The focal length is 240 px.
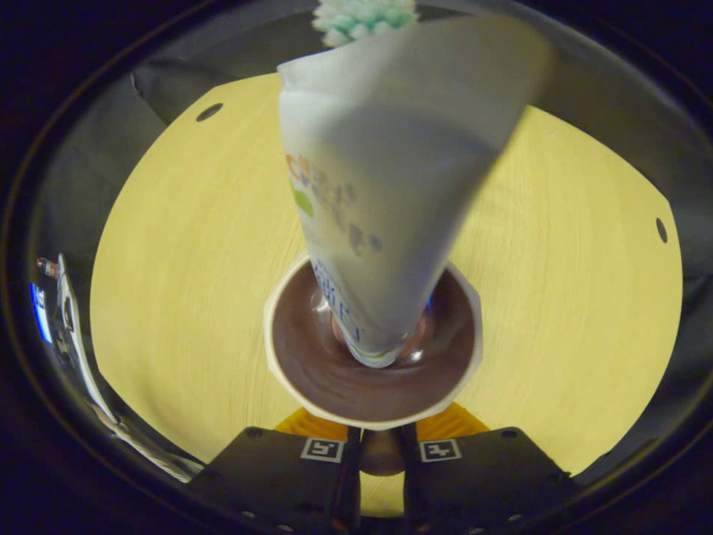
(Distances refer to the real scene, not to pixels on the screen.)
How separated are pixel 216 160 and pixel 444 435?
0.339m

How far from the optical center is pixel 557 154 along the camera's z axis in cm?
18.6

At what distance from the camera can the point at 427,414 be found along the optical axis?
0.069 metres

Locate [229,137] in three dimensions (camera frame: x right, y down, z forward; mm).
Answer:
(-170, -190, 232)

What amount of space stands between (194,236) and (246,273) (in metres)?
0.088

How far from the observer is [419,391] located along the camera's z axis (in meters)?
0.082

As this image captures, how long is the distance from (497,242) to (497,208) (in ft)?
0.126

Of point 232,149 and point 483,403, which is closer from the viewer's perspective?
point 483,403

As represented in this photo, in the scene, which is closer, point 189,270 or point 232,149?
point 189,270

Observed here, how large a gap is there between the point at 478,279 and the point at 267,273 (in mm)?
174

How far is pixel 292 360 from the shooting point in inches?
3.20

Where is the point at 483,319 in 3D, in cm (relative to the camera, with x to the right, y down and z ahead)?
(10.1, 4.8, 16.8)

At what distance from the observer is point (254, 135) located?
22.6cm

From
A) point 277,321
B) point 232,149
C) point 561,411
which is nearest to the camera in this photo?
point 277,321

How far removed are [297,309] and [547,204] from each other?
24.9 cm

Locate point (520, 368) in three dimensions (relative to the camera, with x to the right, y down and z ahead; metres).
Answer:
(0.139, 0.099, 0.154)

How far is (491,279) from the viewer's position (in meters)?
0.172

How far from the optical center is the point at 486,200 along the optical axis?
186 millimetres

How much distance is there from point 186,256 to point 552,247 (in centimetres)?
36.7

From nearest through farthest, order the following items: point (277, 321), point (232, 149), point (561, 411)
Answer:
point (277, 321), point (561, 411), point (232, 149)

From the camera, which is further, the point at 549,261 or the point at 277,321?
the point at 549,261

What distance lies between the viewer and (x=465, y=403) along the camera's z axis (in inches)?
6.09

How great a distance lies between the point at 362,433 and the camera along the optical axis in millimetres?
72
